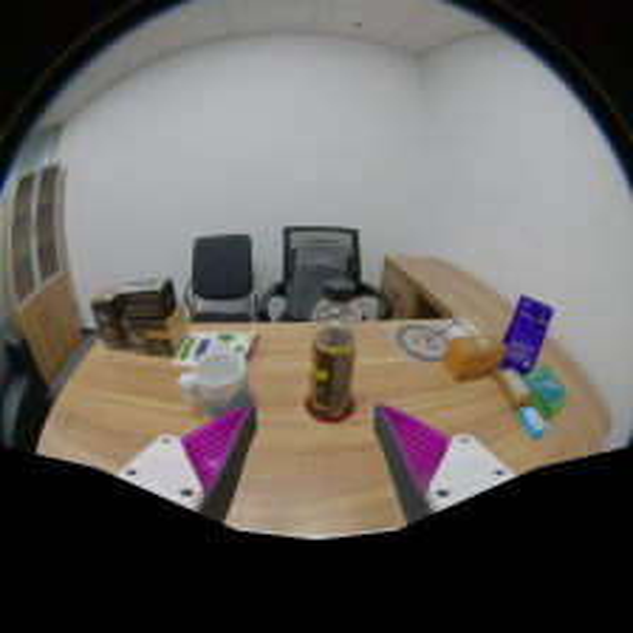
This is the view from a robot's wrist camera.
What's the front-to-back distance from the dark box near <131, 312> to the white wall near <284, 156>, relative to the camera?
about 0.919 meters

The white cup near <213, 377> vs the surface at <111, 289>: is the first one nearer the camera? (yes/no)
yes

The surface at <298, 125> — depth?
about 1.261 meters

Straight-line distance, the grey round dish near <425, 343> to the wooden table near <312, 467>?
about 0.445 meters

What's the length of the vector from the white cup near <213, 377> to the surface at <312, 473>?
about 0.234 meters

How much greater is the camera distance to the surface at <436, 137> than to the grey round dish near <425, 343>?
about 0.662 meters

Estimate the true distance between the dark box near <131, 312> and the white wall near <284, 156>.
about 1.393 meters

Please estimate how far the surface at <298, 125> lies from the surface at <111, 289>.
about 1.476 meters

